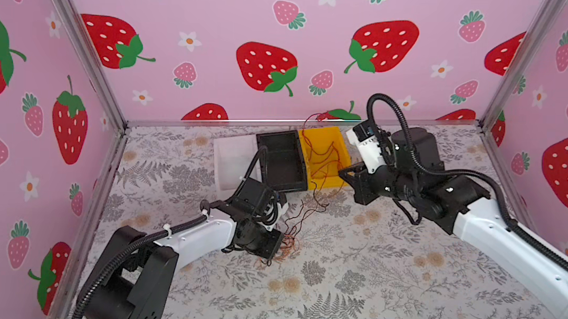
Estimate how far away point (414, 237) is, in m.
0.981
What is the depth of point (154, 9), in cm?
97.5
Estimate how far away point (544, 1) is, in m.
0.959
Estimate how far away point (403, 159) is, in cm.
61.2
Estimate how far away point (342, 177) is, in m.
0.781
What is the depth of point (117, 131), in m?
1.254
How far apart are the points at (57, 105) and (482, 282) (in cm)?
110.3
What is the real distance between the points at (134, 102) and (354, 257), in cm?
80.8
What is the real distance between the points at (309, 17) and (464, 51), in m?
0.448
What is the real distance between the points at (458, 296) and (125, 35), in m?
1.059
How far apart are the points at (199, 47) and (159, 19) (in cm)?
12.4
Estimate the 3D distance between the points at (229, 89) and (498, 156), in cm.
86.6
